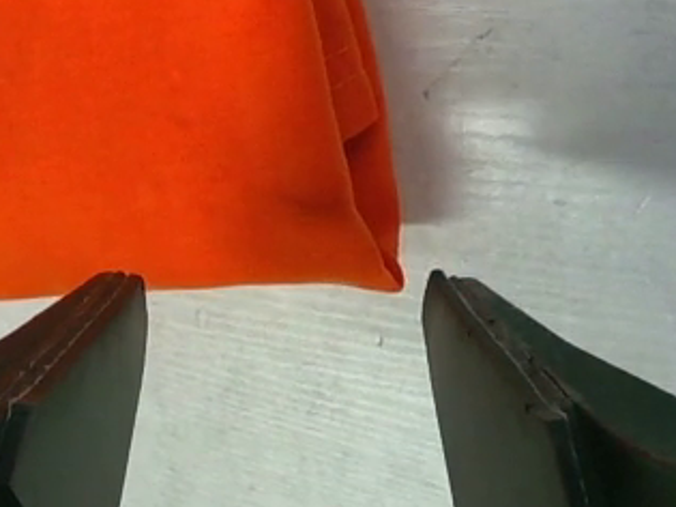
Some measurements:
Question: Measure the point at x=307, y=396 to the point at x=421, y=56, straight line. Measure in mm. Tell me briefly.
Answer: approx 105 millimeters

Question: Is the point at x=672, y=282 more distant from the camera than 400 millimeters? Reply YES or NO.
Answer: NO

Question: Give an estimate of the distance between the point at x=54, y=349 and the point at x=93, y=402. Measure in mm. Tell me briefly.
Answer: Somewhere around 13 millimeters.

